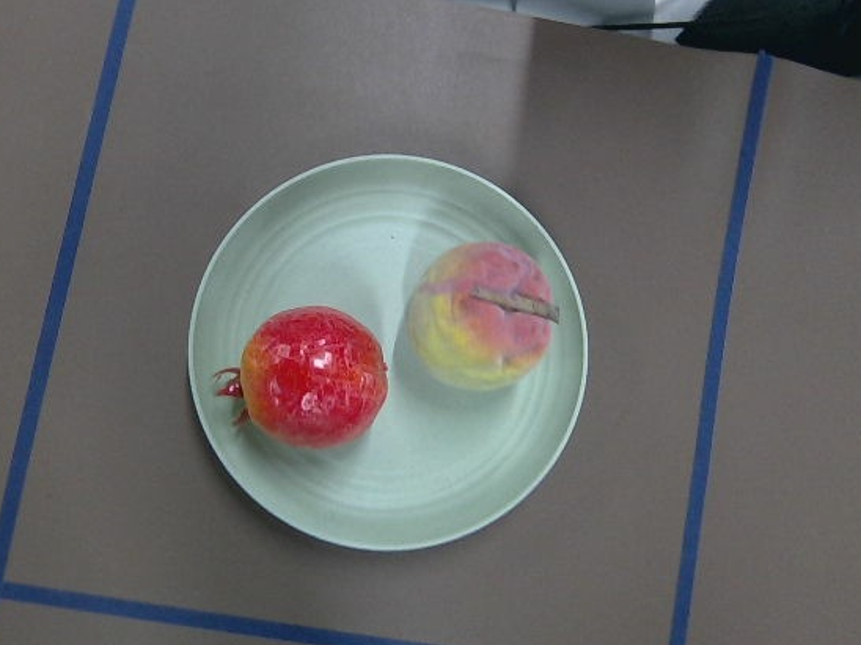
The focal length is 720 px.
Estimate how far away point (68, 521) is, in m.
0.421
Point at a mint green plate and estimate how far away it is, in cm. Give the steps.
Position in the image: (344, 237)
Opposite edges: (189, 353), (585, 353)
Span in the image = 585 − 189 = 396 px
True span ≈ 22.7 cm
Distance from the camera = focal length × true span ÷ span in the image = 720 × 22.7 ÷ 396 = 41.3 cm
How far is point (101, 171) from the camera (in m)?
0.438
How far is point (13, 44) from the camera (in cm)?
44.1
